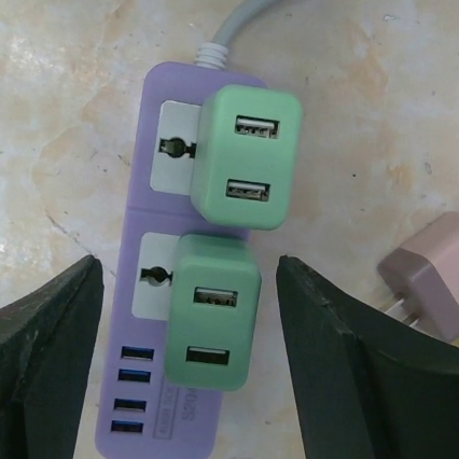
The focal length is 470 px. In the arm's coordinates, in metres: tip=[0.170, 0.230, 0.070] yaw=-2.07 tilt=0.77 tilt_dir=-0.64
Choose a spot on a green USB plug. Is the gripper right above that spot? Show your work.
Green USB plug: pixel (216, 270)
Spot straight below the gripper: (192, 267)
Gap right in the image: about 0.004 m
Gap up in the image: about 0.003 m
Image right, in the arm's axes = (cos(yaw), sin(yaw)) = (cos(-2.07), sin(-2.07)) = (-0.479, -0.878)
Image up, in the arm's axes = (-sin(yaw), cos(yaw)) = (0.878, -0.479)
Move = gap right * image right + gap up * image up = 0.004 * (-0.479, -0.878) + 0.003 * (0.878, -0.479) = (0.001, -0.005) m
Target = tip + move = (0.170, 0.230) + (0.001, -0.005) = (0.171, 0.225) m
Length of the move = sqrt(0.001^2 + (-0.005)^2) = 0.005 m
Lined up (within 0.02 m)? 0.005 < 0.02, so yes
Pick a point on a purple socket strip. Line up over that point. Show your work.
Purple socket strip: pixel (155, 426)
Spot straight below the gripper: (192, 267)
Gap right in the image: about -0.011 m
Gap up in the image: about -0.072 m
Image right, in the arm's axes = (cos(yaw), sin(yaw)) = (cos(-2.07), sin(-2.07)) = (-0.479, -0.878)
Image up, in the arm's axes = (-sin(yaw), cos(yaw)) = (0.878, -0.479)
Move = gap right * image right + gap up * image up = -0.011 * (-0.479, -0.878) + (-0.072) * (0.878, -0.479) = (-0.058, 0.044) m
Target = tip + move = (0.170, 0.230) + (-0.058, 0.044) = (0.112, 0.274) m
Length of the move = sqrt((-0.058)^2 + 0.044^2) = 0.073 m
Lined up to begin with (within 0.02 m)? 0.073 >= 0.02, so no
